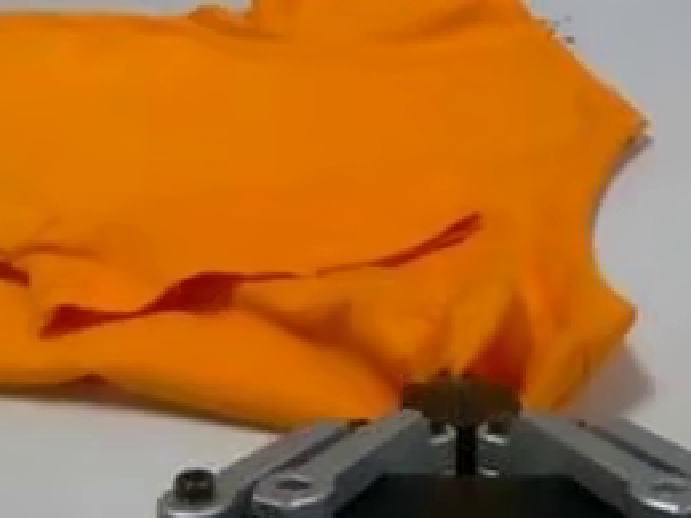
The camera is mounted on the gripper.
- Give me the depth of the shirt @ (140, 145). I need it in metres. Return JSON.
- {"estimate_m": 0.402}
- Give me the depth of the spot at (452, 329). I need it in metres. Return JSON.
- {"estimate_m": 0.253}
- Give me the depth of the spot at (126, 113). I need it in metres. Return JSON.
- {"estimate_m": 0.432}
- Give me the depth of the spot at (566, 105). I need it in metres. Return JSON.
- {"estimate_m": 0.372}
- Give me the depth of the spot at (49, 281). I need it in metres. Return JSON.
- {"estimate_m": 0.310}
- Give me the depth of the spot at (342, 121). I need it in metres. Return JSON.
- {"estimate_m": 0.395}
